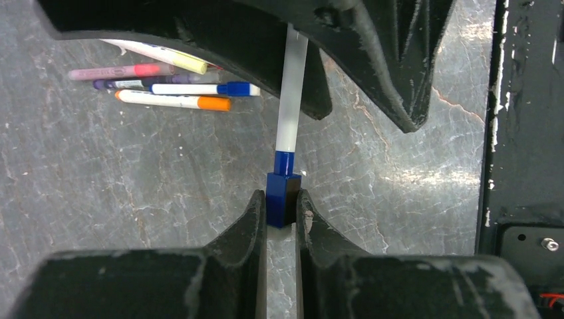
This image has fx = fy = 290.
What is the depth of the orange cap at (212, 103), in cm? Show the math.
Real size ≈ 3.2 cm
Edge pixels: (197, 102), (230, 105)
Size in the image = √((230 - 197)² + (105 - 102)²) = 33 px
Distance = focal length × real size / size in the image = 290 × 3.2 / 33 = 28.1 cm
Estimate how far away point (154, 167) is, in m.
0.310
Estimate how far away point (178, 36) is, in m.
0.097
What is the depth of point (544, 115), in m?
0.239
